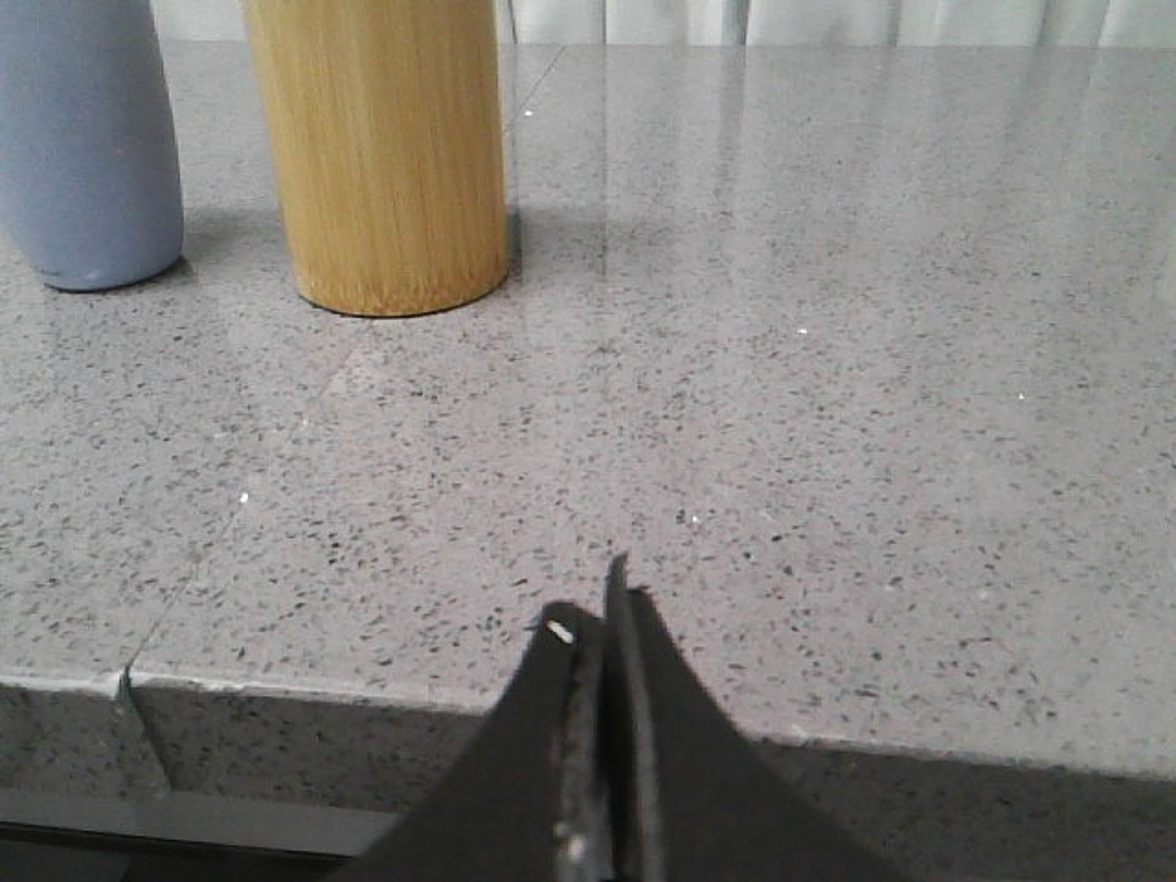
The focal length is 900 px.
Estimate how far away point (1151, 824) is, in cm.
16.6
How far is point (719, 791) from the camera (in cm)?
7.2
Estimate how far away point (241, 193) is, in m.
0.431
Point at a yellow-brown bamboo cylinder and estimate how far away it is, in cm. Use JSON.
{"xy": [377, 87], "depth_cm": 27.6}
